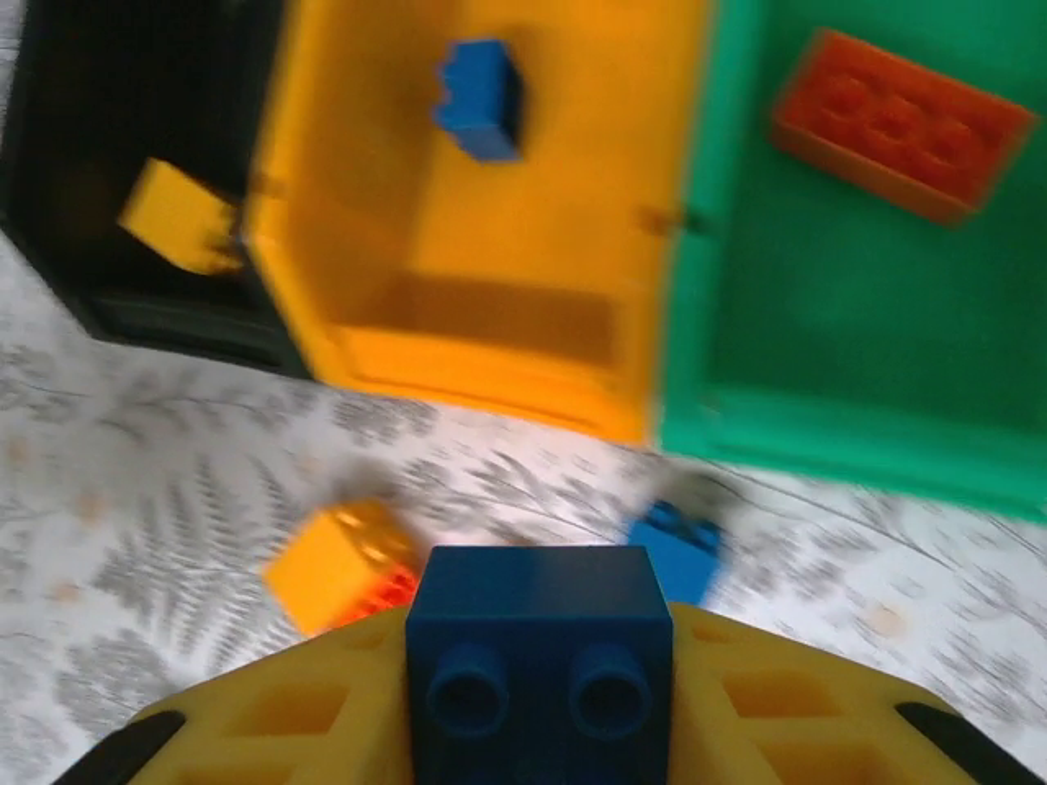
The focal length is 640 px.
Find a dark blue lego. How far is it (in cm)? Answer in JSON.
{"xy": [681, 547], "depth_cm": 19.3}
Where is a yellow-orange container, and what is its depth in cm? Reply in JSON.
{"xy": [434, 273], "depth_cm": 25.3}
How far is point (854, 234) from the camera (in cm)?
20.9
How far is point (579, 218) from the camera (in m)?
0.237
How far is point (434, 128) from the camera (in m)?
0.252
